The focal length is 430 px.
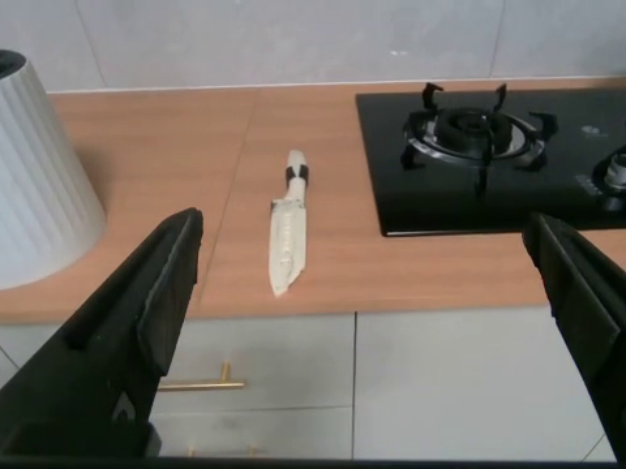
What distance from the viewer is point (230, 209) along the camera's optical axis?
1.792 feet

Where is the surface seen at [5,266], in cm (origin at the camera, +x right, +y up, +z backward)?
(-30.3, -3.2, -43.4)

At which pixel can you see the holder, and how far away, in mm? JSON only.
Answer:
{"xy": [0, 163], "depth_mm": 388}

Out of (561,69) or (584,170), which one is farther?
(561,69)

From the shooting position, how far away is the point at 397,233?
493 millimetres

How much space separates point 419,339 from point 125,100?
691 millimetres

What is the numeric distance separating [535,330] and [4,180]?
1.837ft

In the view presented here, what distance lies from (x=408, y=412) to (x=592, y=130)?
540 mm

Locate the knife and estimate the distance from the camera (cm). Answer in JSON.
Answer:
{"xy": [288, 236], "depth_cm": 48.3}

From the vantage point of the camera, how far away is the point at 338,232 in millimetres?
503

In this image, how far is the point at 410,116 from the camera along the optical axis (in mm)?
696

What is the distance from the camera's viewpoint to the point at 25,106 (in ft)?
1.30

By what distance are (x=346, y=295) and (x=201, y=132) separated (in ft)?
1.38

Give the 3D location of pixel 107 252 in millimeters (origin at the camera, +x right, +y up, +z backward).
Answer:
(-233, -20, -496)

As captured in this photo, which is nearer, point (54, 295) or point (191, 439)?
point (54, 295)

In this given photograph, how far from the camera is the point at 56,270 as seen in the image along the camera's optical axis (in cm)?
46.6

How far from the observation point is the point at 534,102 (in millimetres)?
746

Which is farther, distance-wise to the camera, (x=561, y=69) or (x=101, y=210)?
(x=561, y=69)

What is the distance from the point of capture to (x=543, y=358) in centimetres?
52.9
